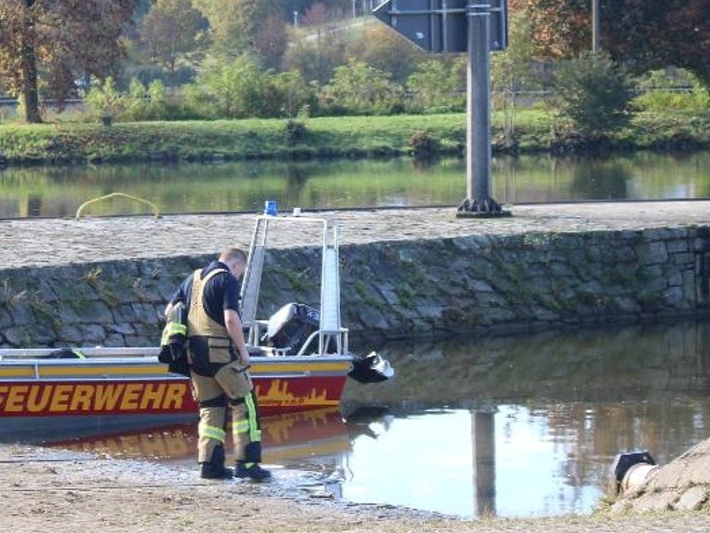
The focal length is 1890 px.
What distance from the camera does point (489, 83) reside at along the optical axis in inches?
1061

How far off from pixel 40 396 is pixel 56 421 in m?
0.30

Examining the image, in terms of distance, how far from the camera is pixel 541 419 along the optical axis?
18908 millimetres

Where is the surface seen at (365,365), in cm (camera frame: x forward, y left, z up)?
(1859, -10, -97)

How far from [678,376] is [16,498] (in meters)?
10.3

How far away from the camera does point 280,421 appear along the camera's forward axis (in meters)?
18.2

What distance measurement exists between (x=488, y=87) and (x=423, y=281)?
163 inches

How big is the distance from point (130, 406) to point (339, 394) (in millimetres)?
2250

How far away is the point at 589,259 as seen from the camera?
26.2 metres

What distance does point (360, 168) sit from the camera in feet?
186

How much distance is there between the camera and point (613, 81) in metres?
63.5

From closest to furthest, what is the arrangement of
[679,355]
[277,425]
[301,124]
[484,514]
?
[484,514], [277,425], [679,355], [301,124]

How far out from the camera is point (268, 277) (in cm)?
2318

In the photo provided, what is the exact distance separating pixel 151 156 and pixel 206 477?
4892 cm

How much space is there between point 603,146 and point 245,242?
40660 mm

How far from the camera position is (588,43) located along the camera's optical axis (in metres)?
70.3

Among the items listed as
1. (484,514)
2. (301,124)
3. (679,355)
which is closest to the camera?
(484,514)

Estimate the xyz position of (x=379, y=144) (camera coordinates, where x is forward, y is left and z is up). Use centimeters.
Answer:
(6404, -84, 415)

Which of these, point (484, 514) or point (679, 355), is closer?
point (484, 514)

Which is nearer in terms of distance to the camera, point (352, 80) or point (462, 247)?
point (462, 247)

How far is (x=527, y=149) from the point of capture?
6383 cm

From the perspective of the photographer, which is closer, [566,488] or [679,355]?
[566,488]

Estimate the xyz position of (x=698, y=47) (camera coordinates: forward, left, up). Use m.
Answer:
(68.06, -12.31, 7.83)
